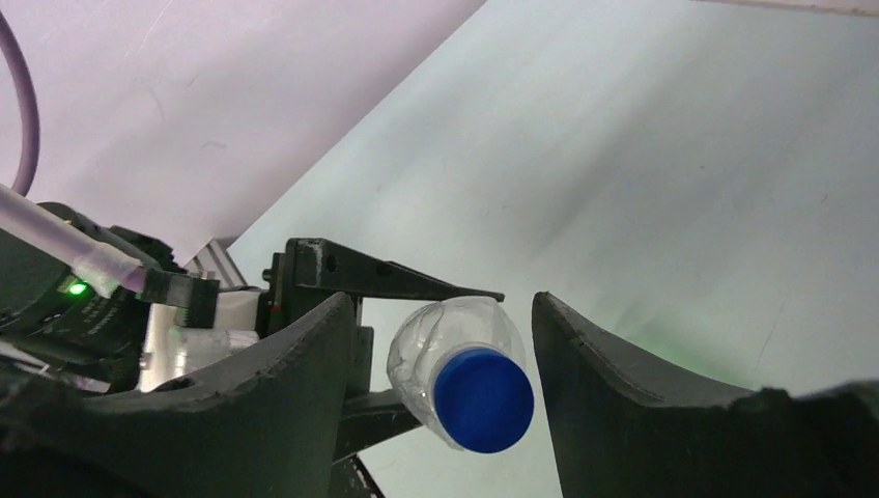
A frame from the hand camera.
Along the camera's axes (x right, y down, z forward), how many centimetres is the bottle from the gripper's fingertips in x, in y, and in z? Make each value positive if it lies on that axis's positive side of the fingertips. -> (0.5, 1.5, -1.6)
